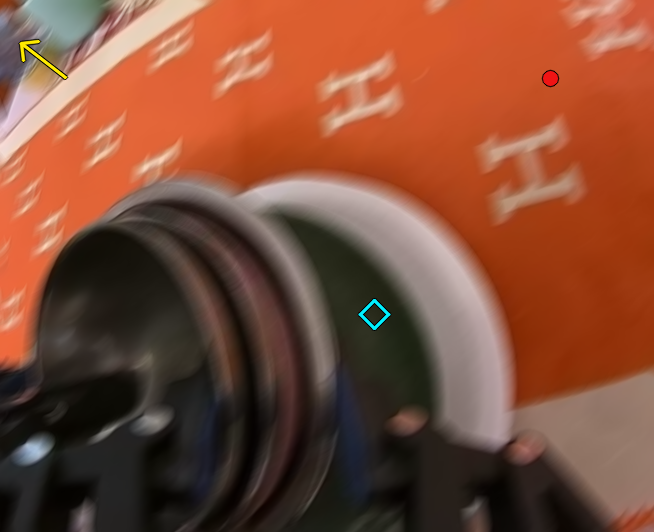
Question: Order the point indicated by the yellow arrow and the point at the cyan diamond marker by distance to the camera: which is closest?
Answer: The point at the cyan diamond marker is closest.

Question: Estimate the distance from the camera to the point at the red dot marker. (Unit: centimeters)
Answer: Roughly 17.7 centimetres.

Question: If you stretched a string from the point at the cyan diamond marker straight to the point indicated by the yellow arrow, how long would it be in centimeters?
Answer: Just about 107.9 centimetres.

